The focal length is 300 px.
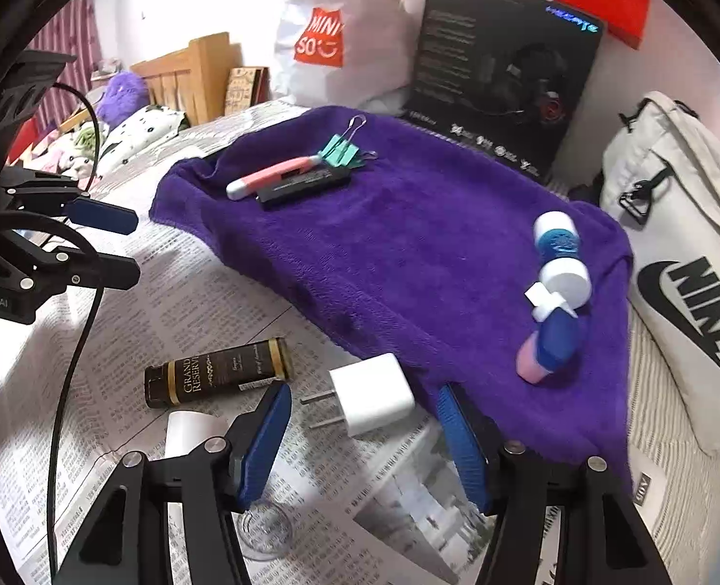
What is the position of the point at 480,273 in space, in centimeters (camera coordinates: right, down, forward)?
(8.0, -1.3, 18.7)

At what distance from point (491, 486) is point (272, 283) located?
5.66 inches

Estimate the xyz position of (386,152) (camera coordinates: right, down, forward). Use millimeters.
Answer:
(26, -141, 277)

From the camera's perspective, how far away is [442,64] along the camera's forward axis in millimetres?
280

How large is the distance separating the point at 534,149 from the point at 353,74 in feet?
0.791

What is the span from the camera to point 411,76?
1.082ft

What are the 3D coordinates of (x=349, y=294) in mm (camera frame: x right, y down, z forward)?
(-5, 1, 127)

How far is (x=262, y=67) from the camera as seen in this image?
59.0 centimetres

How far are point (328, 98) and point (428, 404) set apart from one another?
1.319 ft

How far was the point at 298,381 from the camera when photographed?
0.139 m

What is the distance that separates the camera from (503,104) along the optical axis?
0.267 meters

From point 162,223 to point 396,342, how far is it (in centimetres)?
21.5

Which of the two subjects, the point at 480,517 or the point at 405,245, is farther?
the point at 405,245

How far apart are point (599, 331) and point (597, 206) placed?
0.221 m

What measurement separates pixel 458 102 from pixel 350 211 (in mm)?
237

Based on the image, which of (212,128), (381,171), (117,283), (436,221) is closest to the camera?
(117,283)

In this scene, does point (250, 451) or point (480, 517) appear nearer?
point (250, 451)

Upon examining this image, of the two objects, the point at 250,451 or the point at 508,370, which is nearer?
the point at 250,451

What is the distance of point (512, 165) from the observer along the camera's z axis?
309 mm

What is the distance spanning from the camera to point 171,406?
120 mm

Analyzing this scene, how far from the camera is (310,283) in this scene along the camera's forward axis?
0.135 metres

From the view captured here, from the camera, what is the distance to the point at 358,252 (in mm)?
188

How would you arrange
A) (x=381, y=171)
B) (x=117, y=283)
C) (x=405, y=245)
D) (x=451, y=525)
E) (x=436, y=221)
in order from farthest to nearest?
1. (x=381, y=171)
2. (x=436, y=221)
3. (x=405, y=245)
4. (x=117, y=283)
5. (x=451, y=525)
